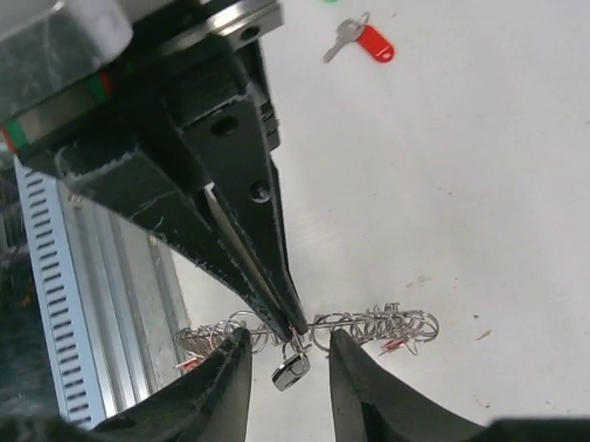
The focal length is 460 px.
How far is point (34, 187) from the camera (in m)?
0.43
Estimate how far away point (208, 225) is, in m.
0.15
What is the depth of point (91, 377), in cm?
39.1
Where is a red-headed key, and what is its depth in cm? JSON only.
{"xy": [372, 40], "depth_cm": 43.8}
